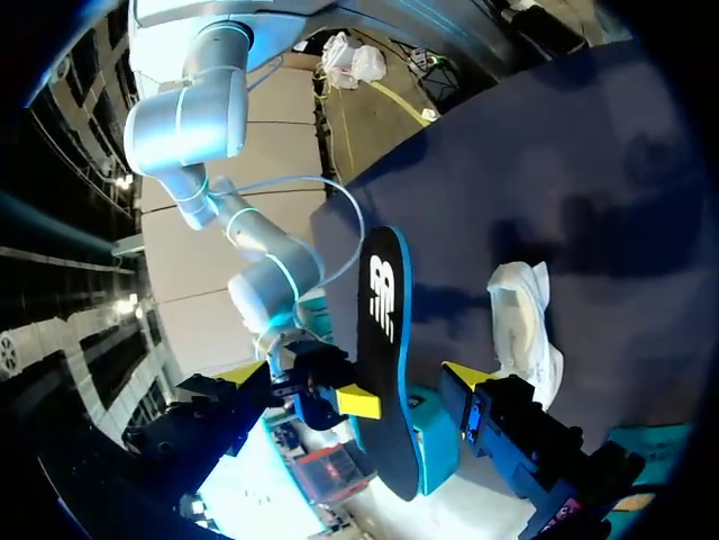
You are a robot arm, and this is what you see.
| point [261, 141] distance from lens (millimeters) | 1917 |
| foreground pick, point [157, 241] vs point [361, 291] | point [361, 291] |
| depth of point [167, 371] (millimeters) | 5738 |
